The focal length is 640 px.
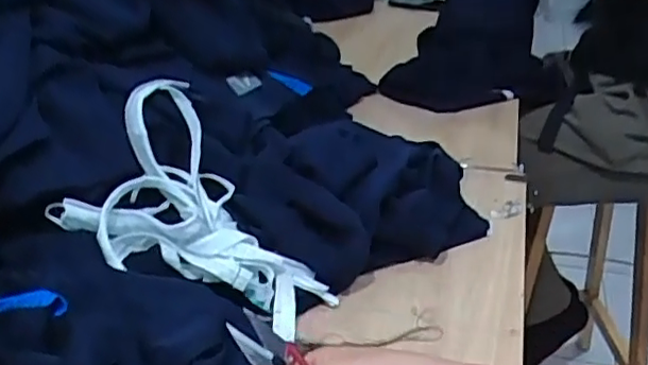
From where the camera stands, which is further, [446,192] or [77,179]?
[446,192]

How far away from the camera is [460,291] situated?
630mm

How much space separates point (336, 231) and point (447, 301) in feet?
0.41

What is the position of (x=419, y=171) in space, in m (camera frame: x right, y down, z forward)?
(0.099, -0.012, 0.662)

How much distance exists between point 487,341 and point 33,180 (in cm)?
43.2

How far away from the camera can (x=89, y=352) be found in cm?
45.2

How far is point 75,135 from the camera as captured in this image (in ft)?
1.97

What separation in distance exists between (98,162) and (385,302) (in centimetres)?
30.4

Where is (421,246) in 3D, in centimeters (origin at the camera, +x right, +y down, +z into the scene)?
(10.0, 6.6, 65.5)

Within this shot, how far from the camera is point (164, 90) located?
0.67m

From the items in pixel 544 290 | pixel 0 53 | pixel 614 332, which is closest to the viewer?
pixel 0 53

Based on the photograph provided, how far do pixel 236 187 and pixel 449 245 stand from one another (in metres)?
0.23

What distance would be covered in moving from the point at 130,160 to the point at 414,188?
28.7cm

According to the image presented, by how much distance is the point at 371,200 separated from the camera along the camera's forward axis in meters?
0.64

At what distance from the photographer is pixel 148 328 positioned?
19.47 inches

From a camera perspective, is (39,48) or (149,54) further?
(149,54)

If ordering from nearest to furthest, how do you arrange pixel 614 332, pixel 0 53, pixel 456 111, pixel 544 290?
pixel 0 53 → pixel 456 111 → pixel 544 290 → pixel 614 332

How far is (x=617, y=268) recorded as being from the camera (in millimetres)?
1717

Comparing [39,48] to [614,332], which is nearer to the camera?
[39,48]

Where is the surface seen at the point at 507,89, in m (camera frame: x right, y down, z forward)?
(0.281, -0.142, 0.978)

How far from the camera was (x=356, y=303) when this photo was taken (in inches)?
23.90

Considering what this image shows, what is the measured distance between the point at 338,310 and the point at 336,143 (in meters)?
0.17

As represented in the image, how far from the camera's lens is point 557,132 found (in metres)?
1.02
